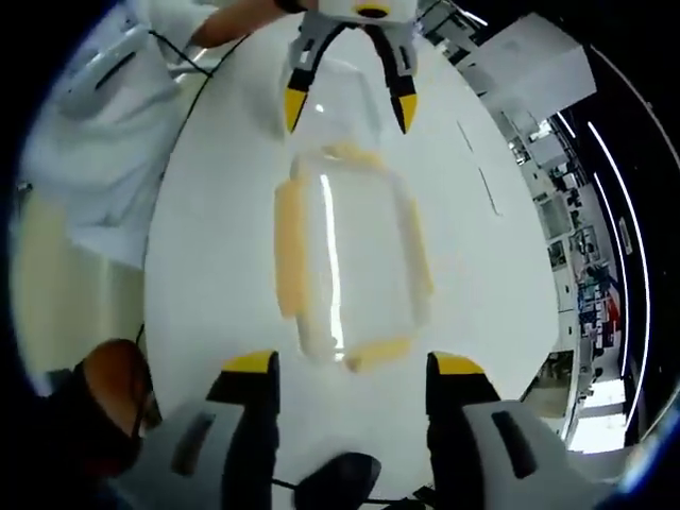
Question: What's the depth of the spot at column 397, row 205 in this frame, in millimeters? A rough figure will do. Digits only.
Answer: 259

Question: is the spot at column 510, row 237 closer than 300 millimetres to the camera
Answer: no

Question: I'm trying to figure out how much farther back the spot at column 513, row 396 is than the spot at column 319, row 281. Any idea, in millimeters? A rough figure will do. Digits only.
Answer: 126

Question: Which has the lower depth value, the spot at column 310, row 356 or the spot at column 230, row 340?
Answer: spot at column 230, row 340

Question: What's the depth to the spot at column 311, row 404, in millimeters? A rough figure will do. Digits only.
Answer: 156

